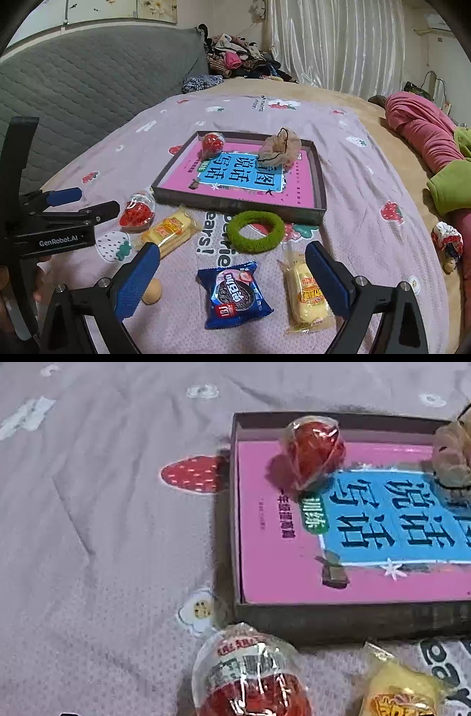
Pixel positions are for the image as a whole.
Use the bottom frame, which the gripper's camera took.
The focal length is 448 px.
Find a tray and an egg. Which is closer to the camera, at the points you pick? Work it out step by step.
Tray: pixel (411, 619), depth ≈ 25.3 cm
Egg: pixel (252, 704), depth ≈ 18.6 cm
Compare the depths: 18.6 < 25.3
Closer: egg
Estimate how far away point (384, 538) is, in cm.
31.8
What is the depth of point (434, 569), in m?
0.298
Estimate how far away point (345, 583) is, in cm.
29.0
